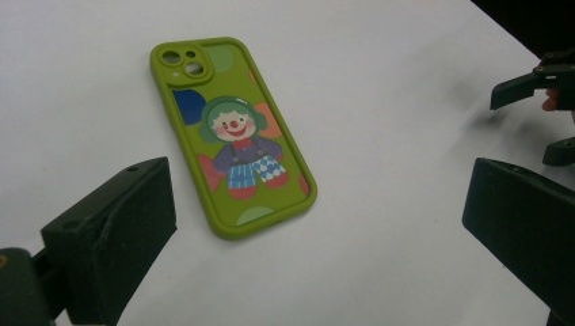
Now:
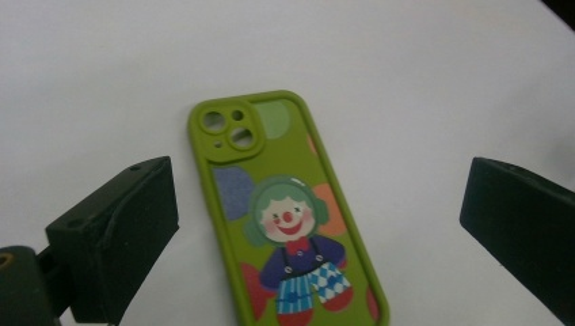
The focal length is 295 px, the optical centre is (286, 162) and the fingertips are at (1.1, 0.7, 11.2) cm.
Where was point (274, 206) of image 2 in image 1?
[222, 117]
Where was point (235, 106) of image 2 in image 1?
[188, 48]
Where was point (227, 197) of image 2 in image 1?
[184, 109]
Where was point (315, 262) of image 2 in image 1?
[257, 155]
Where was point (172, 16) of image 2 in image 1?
out of view
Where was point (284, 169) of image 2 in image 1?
[230, 92]
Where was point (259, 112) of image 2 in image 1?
[208, 52]
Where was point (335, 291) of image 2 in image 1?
[274, 174]
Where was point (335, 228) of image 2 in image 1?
[273, 133]
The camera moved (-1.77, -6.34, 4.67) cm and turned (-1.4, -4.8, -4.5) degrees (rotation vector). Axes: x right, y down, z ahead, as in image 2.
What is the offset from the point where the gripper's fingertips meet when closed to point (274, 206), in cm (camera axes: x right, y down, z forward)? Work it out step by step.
Match in image 1: (222, 117)
Lens distortion: small
Corrected for the turn = (222, 117) rotated by (1.4, 4.8, 4.5) degrees = (251, 106)
Parallax in y = 106 - 206 = -100 px
Pixels from centre = 106 - 162 = -56 px
Depth = (focal length · move down - pixels from centre · move ahead) / parallax = (295 · (-6.34) - (-56) · 4.67) / (-100) = (-1870.3 - (-261.52)) / (-100) = -1608.78 / (-100) = 16.1 cm
Right of the camera = (x - centre x) · depth / focal length = (274 - 286) · 16.1 / 295 = -0.7 cm
Down from the camera = (y - centre y) · depth / focal length = (206 - 162) · 16.1 / 295 = 2.4 cm
From the fingertips = (right, down, depth) - fingertips = (-0.7, 2.4, 16.1) - (1.1, 0.7, 11.2) = (-1.8, 1.7, 4.9) cm
Between the fingers? no
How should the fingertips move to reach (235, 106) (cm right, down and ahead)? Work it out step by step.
Match in image 1: (188, 48)
Lens distortion: small
Corrected for the turn = (188, 48) rotated by (1.4, 4.8, 4.5) degrees = (223, 36)
Parallax in y = 36 - 106 = -70 px
Pixels from centre = 36 - 162 = -126 px
Depth = (focal length · move down - pixels from centre · move ahead) / parallax = (295 · (-6.34) - (-126) · 4.67) / (-70) = (-1870.3 - (-588.42)) / (-70) = -1281.88 / (-70) = 18.3 cm
Right of the camera = (x - centre x) · depth / focal length = (235 - 286) · 18.3 / 295 = -3.2 cm
Down from the camera = (y - centre y) · depth / focal length = (106 - 162) · 18.3 / 295 = -3.5 cm
From the fingertips = (right, down, depth) - fingertips = (-3.2, -3.5, 18.3) - (1.1, 0.7, 11.2) = (-4.3, -4.2, 7.1) cm
Between the fingers? no
